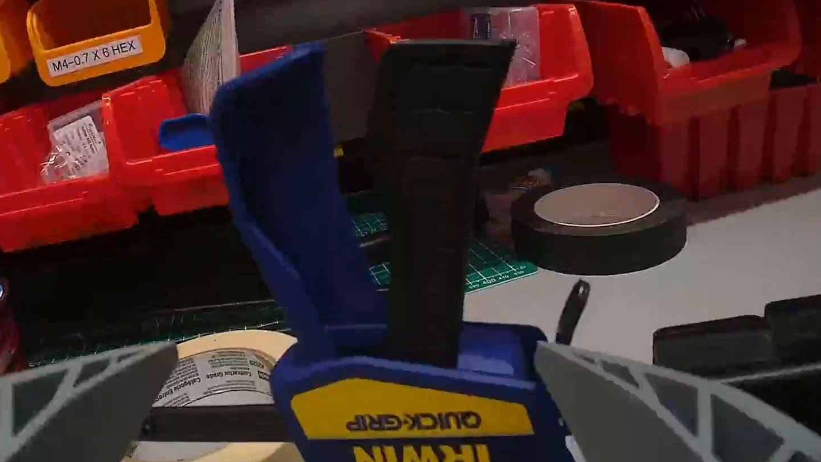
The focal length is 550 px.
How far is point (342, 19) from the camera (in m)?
0.46
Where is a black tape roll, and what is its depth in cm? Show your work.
Position in the image: (618, 225)
Edges: (512, 228), (686, 224)
Span in pixels = √((686 - 512)² + (228 - 224)²) = 174 px
Actual span ≈ 10.3 cm
Depth = focal length · actual span / span in pixels = 550 · 10.3 / 174 = 32.6 cm
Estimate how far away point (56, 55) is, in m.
0.36
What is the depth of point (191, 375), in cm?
27.2
